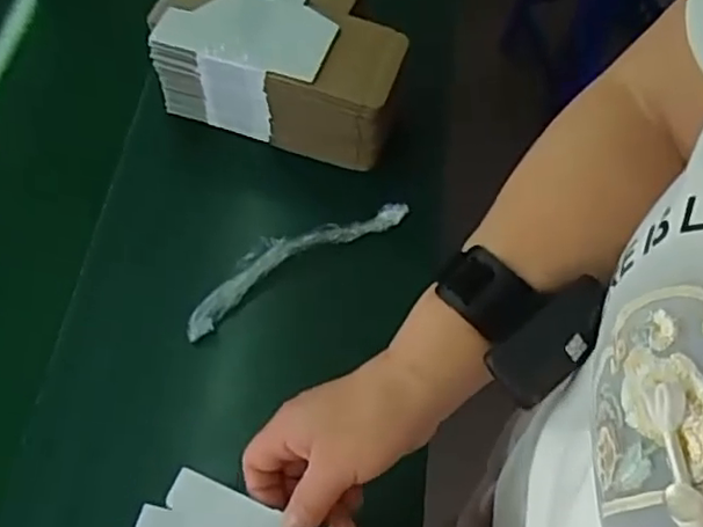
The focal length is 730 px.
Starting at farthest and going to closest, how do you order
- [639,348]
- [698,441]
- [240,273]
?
[240,273]
[639,348]
[698,441]

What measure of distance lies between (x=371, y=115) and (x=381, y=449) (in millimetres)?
315

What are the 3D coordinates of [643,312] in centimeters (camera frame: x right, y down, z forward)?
(9.4, 1.6, 22.6)

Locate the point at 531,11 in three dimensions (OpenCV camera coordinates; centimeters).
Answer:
(44.0, -61.5, 172.0)

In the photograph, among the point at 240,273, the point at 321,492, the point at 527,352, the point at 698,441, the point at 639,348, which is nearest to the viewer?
the point at 698,441

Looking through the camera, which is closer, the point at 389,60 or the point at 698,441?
the point at 698,441

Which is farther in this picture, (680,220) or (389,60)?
(389,60)

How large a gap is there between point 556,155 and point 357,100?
0.847 ft

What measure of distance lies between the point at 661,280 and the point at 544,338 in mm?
129

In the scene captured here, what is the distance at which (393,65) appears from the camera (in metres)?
0.619

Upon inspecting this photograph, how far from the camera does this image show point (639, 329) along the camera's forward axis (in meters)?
0.226

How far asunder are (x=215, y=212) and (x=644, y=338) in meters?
0.723

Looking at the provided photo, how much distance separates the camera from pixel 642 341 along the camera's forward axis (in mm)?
224

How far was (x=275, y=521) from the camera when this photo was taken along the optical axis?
1.343ft

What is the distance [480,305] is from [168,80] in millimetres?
425

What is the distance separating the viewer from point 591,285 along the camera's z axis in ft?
1.161

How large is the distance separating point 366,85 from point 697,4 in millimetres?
354

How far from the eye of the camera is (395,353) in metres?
0.390

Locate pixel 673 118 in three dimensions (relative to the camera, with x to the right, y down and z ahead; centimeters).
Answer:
(16.0, -7.2, 34.6)

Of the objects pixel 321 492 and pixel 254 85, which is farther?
pixel 254 85

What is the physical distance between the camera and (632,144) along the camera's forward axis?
1.174 feet

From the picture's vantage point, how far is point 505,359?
350 millimetres

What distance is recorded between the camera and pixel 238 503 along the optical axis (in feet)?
1.368
